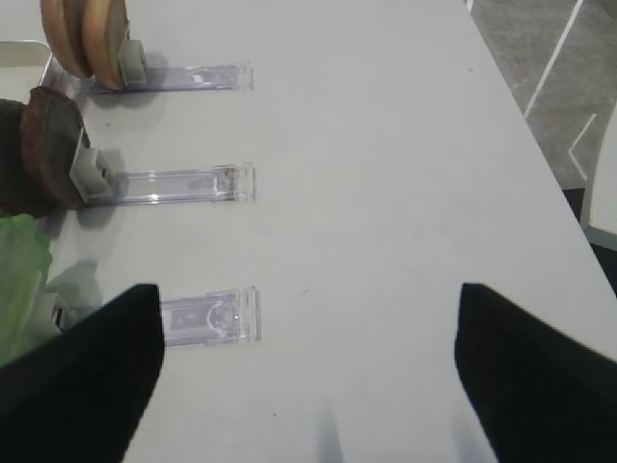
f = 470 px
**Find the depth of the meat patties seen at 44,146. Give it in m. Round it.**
Around 0.29 m.

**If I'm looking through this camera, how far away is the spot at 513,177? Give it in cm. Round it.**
42 cm or so.

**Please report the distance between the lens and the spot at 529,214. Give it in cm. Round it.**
Its depth is about 39 cm.

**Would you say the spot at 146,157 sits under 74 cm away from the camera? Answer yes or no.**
Yes.

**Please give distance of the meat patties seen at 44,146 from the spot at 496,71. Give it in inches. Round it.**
That's roughly 17 in.

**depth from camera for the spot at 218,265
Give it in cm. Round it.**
The camera is 34 cm from the spot at 218,265.

